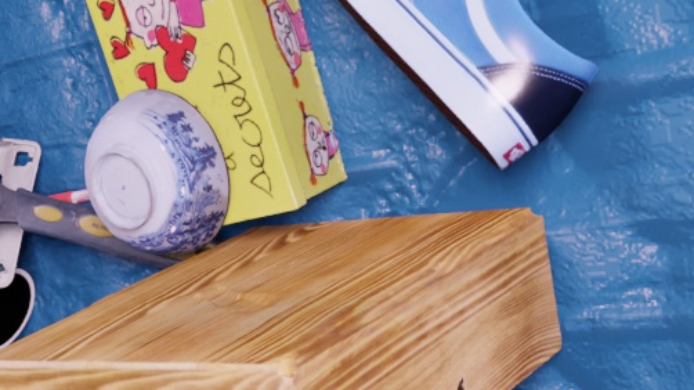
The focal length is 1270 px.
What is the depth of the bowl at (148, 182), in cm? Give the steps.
Edges: (157, 89), (157, 254)
Physical size ≈ 10.9 cm
Size in the image = 254 - 89 = 165 px
Distance = focal length · physical size / size in the image = 1270 · 10.9 / 165 = 83.9 cm
